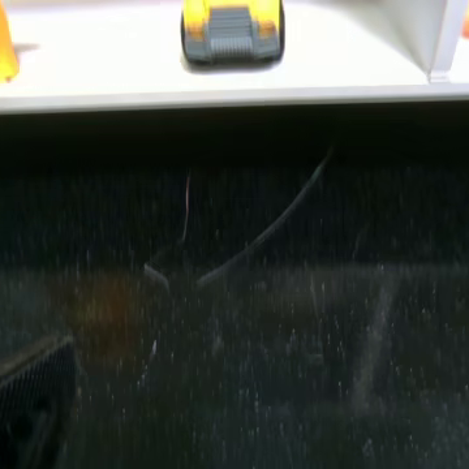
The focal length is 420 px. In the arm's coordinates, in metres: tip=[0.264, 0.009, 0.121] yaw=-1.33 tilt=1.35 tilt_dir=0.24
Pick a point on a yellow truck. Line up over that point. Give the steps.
Yellow truck: at (231, 28)
Spot straight below the gripper: below the picture
Gap right in the picture ≈ -0.027 m
Gap up in the picture ≈ 0.220 m
Picture right, in the arm's axes = (cos(yaw), sin(yaw)) = (cos(-1.33), sin(-1.33)) = (0.238, -0.971)
Picture up, in the arm's axes = (-sin(yaw), cos(yaw)) = (0.971, 0.238)
Move = gap right * picture right + gap up * picture up = -0.027 * (0.238, -0.971) + 0.220 * (0.971, 0.238) = (0.207, 0.079) m
New position = tip + move = (0.264, 0.009) + (0.207, 0.079) = (0.471, 0.088) m
Distance to move = sqrt(0.207^2 + 0.079^2) = 0.222 m
Lined up before moving (within 0.02 m)? 0.222 >= 0.02, so no
